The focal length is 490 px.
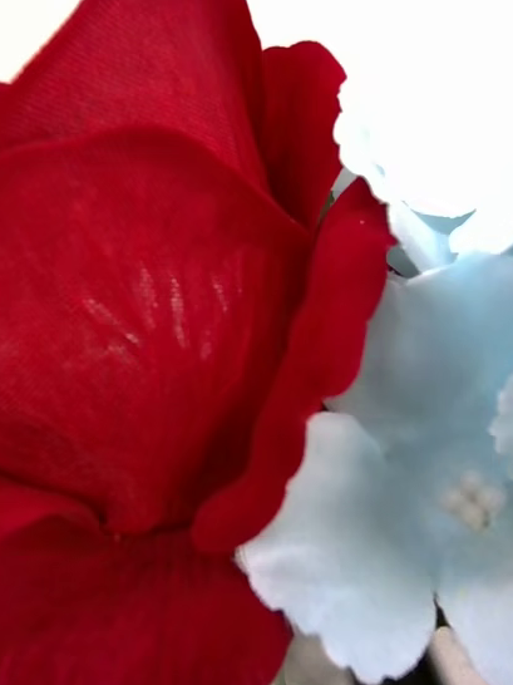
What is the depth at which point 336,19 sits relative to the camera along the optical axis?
0.367 feet

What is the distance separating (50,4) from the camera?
10.6 cm

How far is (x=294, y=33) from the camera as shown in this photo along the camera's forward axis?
111mm

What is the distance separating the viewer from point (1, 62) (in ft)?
0.34
